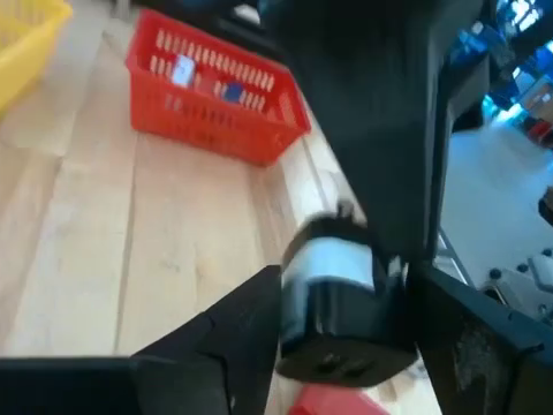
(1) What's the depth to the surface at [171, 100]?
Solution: It's about 29.4 cm away.
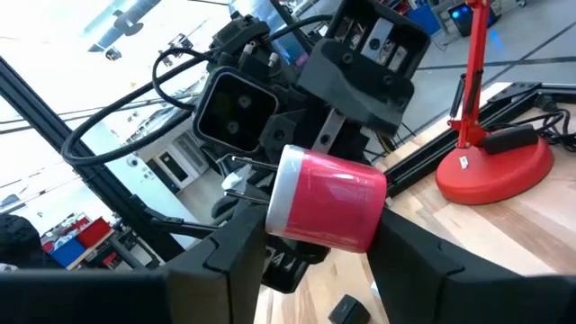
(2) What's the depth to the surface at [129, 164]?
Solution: It's about 385.1 cm away.
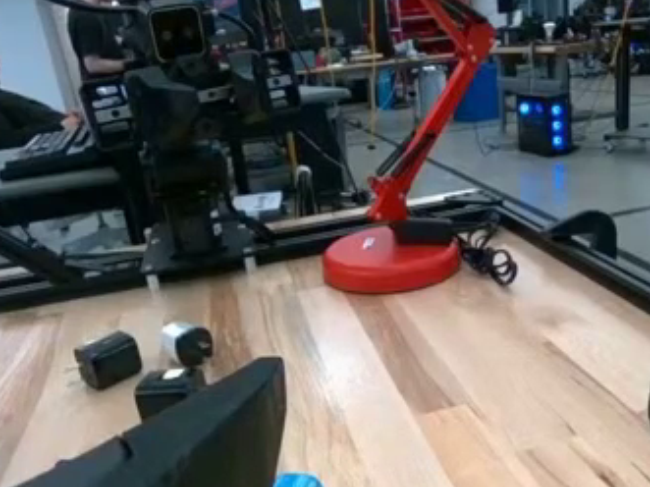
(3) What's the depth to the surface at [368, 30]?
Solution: It's about 512.1 cm away.
